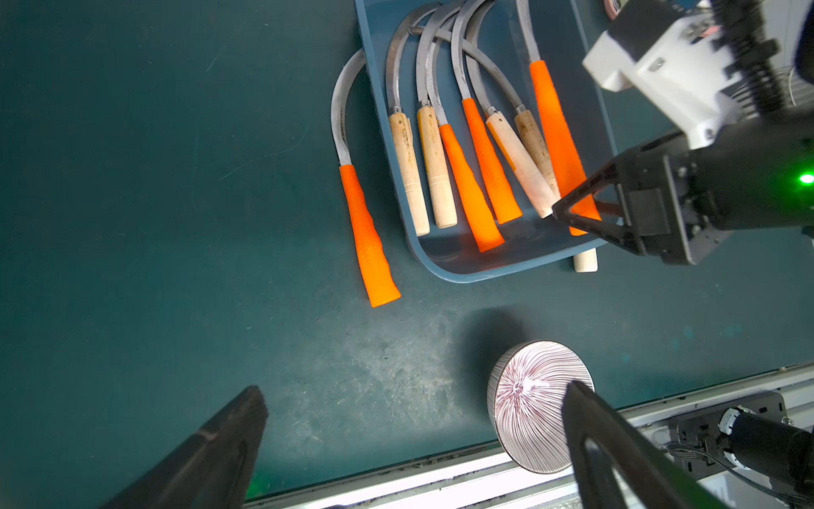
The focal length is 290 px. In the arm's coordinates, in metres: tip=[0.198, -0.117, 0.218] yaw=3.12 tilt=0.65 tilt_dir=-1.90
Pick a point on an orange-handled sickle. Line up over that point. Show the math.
Orange-handled sickle: at (383, 292)
Spot straight below the gripper: (360, 331)
Offset right in the image ≈ 0.021 m
Offset up in the image ≈ 0.037 m
Image right, in the arm's axes = (cos(yaw), sin(yaw)) = (cos(3.12), sin(3.12)) = (-1.000, 0.022)
Image up, in the arm's axes = (-sin(yaw), cos(yaw)) = (-0.022, -1.000)
Move = offset right × image right + offset up × image up = 0.021 × (-1.000, 0.022) + 0.037 × (-0.022, -1.000) = (-0.022, -0.037) m
Goal = tip + move = (0.198, -0.117) + (-0.022, -0.037) = (0.176, -0.154) m
Distance to move = √((-0.022)² + (-0.037)²) = 0.043 m
Lined up to begin with (within 0.02 m)? 0.043 ≥ 0.02, so no
